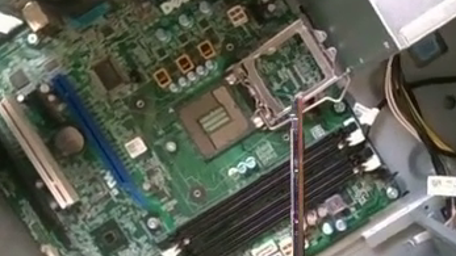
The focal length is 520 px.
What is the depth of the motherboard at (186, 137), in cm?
36.5
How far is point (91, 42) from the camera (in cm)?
36.3
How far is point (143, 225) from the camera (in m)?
0.374
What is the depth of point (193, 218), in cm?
36.7
